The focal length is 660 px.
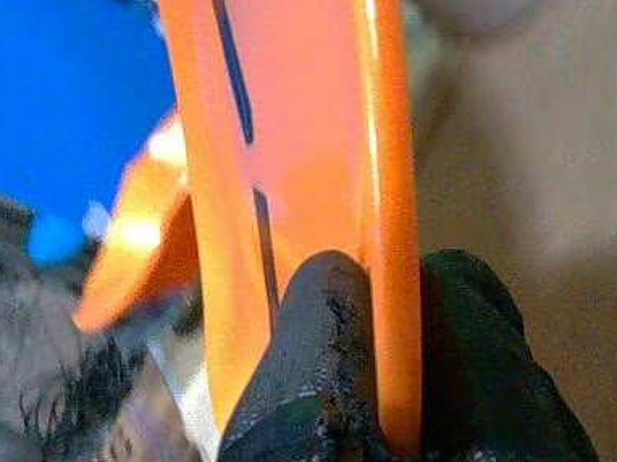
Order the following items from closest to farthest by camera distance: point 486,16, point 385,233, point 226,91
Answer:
1. point 385,233
2. point 226,91
3. point 486,16

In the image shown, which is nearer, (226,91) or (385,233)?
(385,233)

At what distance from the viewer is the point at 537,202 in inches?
8.70

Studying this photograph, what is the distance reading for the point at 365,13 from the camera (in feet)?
0.206

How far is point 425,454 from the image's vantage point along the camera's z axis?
6.4 cm

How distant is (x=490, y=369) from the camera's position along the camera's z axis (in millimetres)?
66

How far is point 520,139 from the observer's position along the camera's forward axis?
0.790 ft

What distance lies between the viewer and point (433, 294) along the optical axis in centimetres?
7.6

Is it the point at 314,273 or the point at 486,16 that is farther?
the point at 486,16

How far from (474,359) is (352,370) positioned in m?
0.013

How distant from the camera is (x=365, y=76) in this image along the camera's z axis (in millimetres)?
63

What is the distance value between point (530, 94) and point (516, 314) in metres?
0.185

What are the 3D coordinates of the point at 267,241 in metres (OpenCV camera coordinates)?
(-0.010, 0.002, 0.163)

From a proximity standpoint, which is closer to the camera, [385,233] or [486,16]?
[385,233]

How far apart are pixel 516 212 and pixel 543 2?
9.4cm

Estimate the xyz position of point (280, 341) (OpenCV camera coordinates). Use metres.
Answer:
(-0.003, 0.012, 0.072)

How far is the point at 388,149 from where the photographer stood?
6.3 centimetres

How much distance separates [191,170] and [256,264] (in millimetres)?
95

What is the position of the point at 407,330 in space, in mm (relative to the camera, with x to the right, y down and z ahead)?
(10, 10, 66)

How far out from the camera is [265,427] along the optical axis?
64 mm

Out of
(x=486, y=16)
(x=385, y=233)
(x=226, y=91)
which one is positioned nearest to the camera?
(x=385, y=233)
